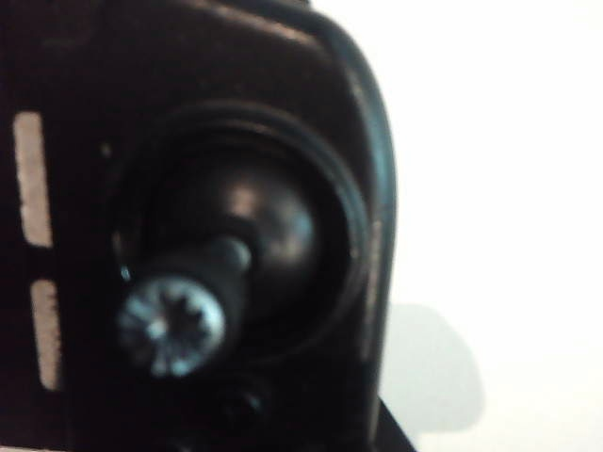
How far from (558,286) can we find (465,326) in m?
0.022

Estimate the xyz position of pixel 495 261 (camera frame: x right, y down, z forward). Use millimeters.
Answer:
(41, 8, 94)

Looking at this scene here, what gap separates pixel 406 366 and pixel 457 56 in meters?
0.070

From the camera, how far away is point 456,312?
0.099 metres

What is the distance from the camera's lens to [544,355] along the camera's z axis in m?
0.100

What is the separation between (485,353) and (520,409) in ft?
0.060

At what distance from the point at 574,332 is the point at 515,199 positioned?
0.036 meters

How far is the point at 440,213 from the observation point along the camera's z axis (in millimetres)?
91

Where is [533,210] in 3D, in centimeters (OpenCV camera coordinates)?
(4.7, -0.3, 9.0)

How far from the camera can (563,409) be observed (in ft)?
0.344

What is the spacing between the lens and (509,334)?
0.099m

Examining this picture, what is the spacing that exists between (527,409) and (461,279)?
39mm

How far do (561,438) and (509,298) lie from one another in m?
0.043

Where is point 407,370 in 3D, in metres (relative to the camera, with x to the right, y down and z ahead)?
(0.024, 0.035, 0.104)

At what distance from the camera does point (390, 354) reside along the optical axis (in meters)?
0.103

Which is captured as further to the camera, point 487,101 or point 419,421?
point 419,421

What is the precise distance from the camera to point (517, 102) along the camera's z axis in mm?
83

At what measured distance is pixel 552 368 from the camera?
0.333 feet

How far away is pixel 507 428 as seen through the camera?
0.108 meters
